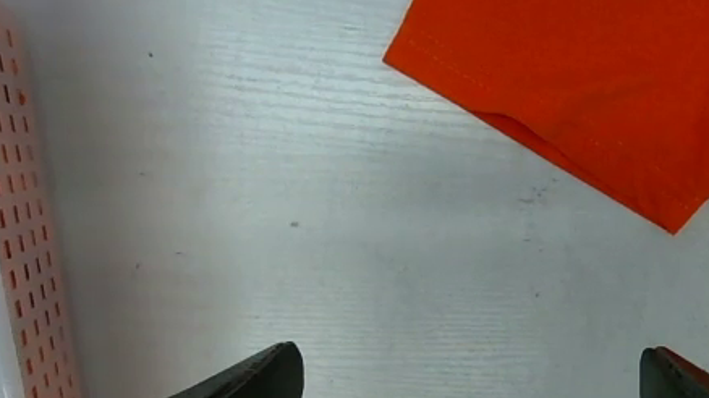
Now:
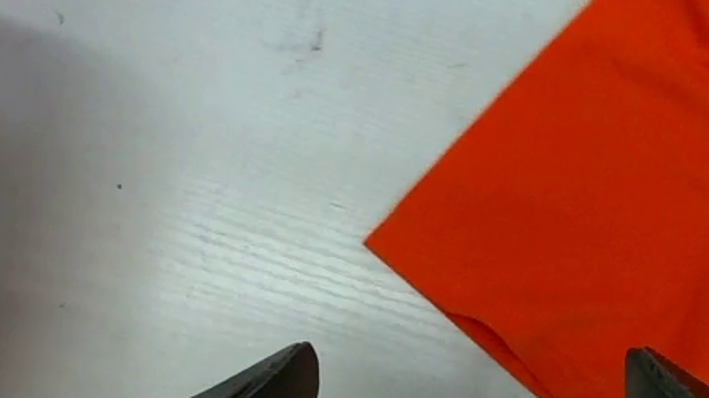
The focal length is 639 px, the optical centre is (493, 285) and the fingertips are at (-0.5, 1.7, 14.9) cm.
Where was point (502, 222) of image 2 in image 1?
[513, 9]
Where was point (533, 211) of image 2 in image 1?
out of view
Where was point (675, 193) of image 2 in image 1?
out of view
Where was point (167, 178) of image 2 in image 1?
[189, 37]
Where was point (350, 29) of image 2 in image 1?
out of view
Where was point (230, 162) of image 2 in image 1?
[240, 7]
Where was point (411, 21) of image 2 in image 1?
out of view
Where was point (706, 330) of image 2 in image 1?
out of view
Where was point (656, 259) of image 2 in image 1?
[676, 16]
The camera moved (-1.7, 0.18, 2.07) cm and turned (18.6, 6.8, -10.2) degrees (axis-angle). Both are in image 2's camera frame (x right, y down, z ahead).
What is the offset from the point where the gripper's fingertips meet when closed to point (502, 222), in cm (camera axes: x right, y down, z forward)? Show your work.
In image 1: (513, 9)
Lens distortion: small
With the camera's turn undone = (513, 9) rotated by (-18.6, -6.8, 10.2) degrees = (465, 232)
Shift in x = 465 - 502 = -37 px
Pixels from centre = 465 - 493 = -28 px
Depth = (focal length * move right - pixels from centre * move ahead) / shift = (639 * (-1.7) - (-28) * 2.07) / (-37) = (-1086.3 - (-57.96)) / (-37) = -1028.34 / (-37) = 27.8 cm
Right of the camera = (x - centre x) * depth / focal length = (502 - 493) * 27.8 / 639 = 0.4 cm
Down from the camera = (y - centre y) * depth / focal length = (222 - 285) * 27.8 / 639 = -2.7 cm
From the fingertips = (right, down, depth) - fingertips = (0.4, -2.7, 27.8) - (-0.5, 1.7, 14.9) = (0.9, -4.4, 12.9) cm
Between the fingers? no
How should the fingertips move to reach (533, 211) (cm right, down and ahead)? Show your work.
In image 1: out of view, so can't triangulate
Depth by eye ≈ 27.5 cm
Right of the camera = (x - centre x) * depth / focal length = (533 - 493) * 27.5 / 639 = 1.7 cm
Down from the camera = (y - centre y) * depth / focal length = (211 - 285) * 27.5 / 639 = -3.2 cm
From the fingertips = (right, down, depth) - fingertips = (1.7, -3.2, 27.5) - (-0.5, 1.7, 14.9) = (2.2, -4.9, 12.6) cm
Between the fingers? no
